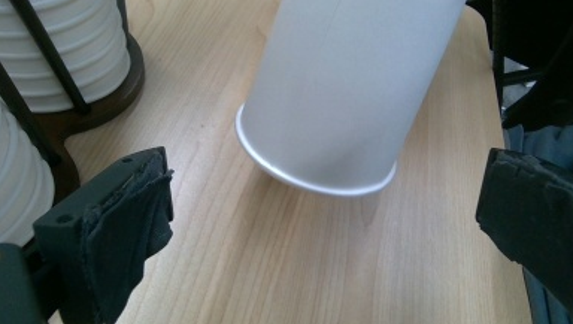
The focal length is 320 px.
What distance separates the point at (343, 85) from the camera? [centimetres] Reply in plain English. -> Roughly 12 centimeters from the viewpoint.
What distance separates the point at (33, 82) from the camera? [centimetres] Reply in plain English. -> Roughly 17 centimeters from the viewpoint.
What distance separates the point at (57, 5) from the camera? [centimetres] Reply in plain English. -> Roughly 15 centimeters from the viewpoint.
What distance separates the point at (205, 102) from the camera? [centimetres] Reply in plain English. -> Roughly 24 centimeters from the viewpoint.
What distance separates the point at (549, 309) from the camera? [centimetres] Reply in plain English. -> Roughly 22 centimeters from the viewpoint.
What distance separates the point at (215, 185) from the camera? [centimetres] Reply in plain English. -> Roughly 21 centimeters from the viewpoint.
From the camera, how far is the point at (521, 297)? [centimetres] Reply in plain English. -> Roughly 22 centimeters.
